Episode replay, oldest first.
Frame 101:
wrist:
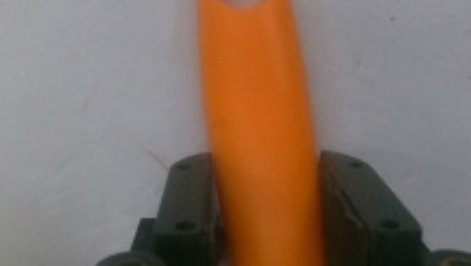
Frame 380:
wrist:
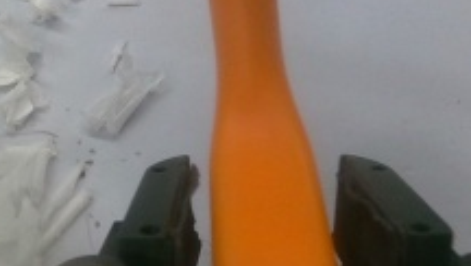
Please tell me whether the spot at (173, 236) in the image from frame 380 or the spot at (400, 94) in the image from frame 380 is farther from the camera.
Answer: The spot at (400, 94) in the image from frame 380
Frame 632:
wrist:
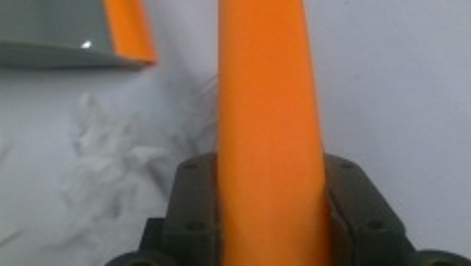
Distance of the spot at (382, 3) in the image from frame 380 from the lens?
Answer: About 214 millimeters
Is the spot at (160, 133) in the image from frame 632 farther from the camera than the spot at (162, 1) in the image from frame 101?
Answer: Yes
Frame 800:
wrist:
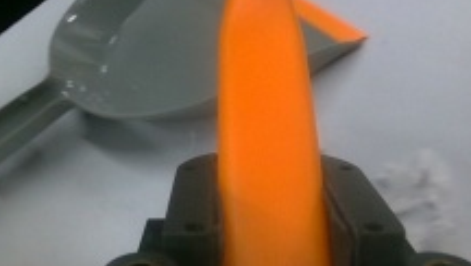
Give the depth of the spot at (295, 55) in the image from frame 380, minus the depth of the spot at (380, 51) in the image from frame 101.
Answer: 74 millimeters
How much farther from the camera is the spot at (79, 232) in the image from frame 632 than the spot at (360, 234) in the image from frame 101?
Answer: 78 millimeters
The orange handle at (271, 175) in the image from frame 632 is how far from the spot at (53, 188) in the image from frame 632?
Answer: About 95 millimeters
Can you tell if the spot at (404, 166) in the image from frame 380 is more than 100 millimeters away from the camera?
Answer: Yes
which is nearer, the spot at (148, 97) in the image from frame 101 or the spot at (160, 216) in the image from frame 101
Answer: The spot at (160, 216) in the image from frame 101
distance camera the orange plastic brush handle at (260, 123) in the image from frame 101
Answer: About 90 millimeters
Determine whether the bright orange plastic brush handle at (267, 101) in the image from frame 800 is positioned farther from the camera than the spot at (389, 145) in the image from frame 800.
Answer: No
